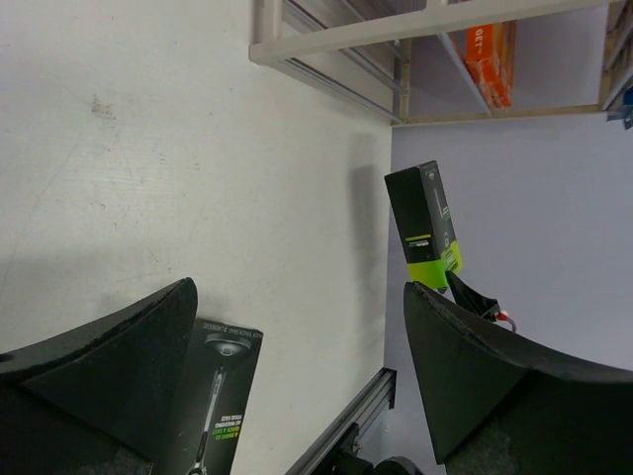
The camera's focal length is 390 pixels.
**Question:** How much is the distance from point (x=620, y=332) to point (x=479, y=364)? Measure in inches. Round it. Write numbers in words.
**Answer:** Thirty-two inches

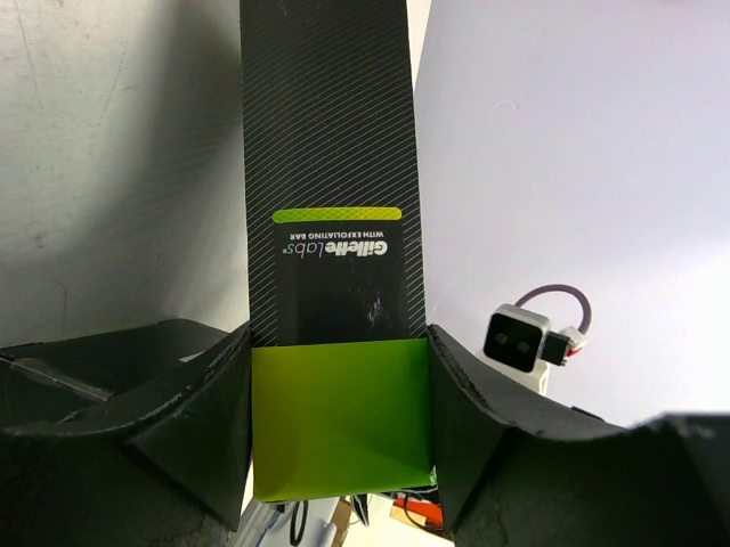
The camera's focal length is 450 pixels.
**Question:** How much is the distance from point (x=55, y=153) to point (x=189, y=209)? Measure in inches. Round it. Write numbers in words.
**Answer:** Three inches

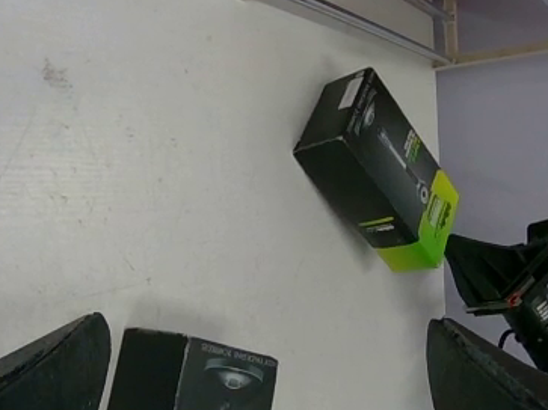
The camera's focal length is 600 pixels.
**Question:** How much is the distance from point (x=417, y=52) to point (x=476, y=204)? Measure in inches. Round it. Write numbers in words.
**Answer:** Ten inches

